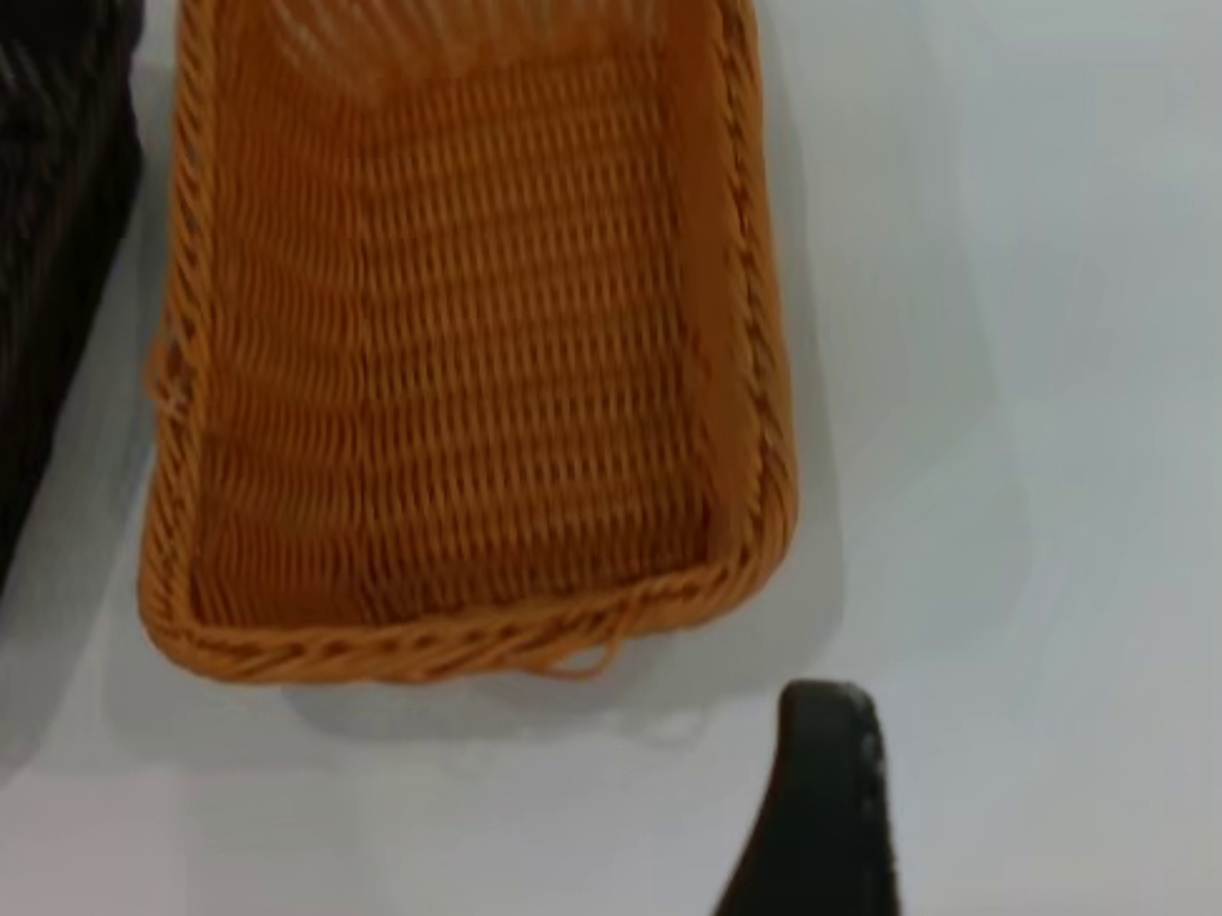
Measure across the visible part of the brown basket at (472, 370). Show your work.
True size ≈ 19.7 cm
Edge pixels: (172, 267), (768, 237)
Size in the image = √((768 - 172)² + (267 - 237)²) = 597 px
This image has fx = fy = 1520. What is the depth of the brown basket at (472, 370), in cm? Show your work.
Depth = focal length × true size / size in the image = 1520 × 19.7 / 597 = 50.2 cm
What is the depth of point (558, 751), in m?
0.50
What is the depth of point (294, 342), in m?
0.54
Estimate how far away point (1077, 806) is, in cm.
46.5
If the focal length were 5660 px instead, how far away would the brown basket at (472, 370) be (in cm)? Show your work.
Depth = focal length × true size / size in the image = 5660 × 19.7 / 597 = 186.8 cm
